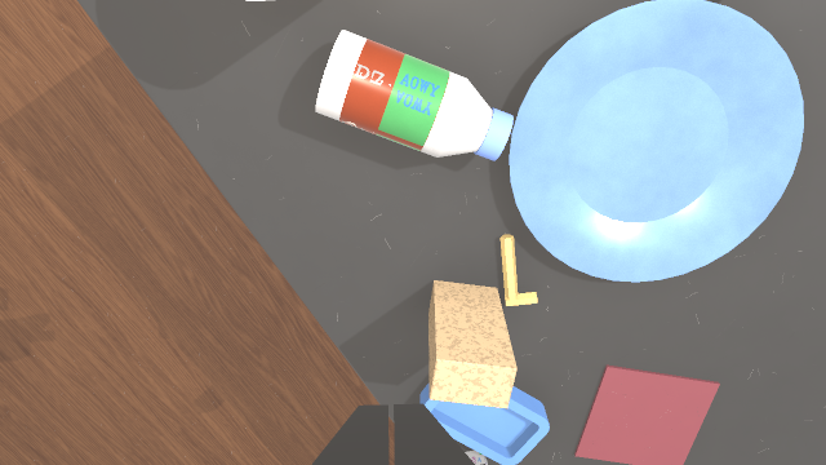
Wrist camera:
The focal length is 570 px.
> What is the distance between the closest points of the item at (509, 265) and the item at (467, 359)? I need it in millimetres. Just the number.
5
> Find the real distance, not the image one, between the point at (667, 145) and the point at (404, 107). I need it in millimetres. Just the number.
181
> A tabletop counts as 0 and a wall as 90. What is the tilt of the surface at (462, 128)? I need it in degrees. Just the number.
29
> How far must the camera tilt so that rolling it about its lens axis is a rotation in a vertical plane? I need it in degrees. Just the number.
67
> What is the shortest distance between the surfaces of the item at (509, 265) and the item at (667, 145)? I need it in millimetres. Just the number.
17
